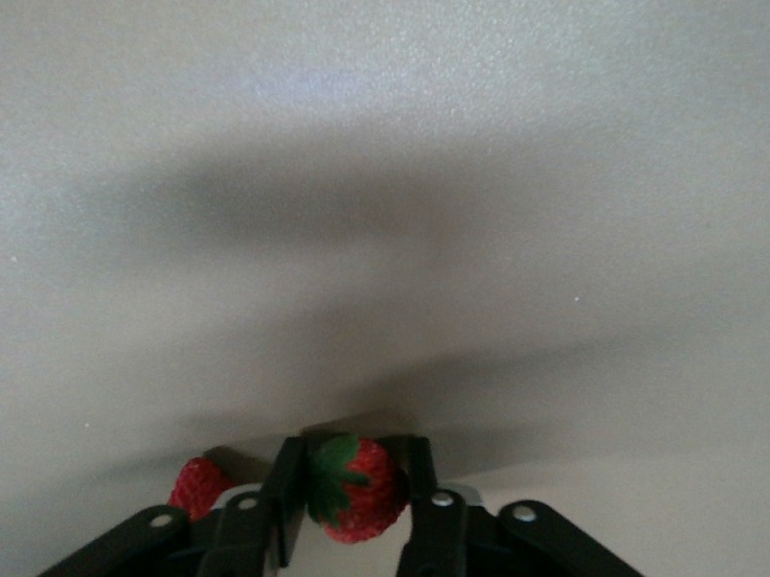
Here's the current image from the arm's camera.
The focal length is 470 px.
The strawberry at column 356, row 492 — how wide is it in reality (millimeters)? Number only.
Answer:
29
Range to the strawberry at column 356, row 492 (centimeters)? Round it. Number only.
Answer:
14
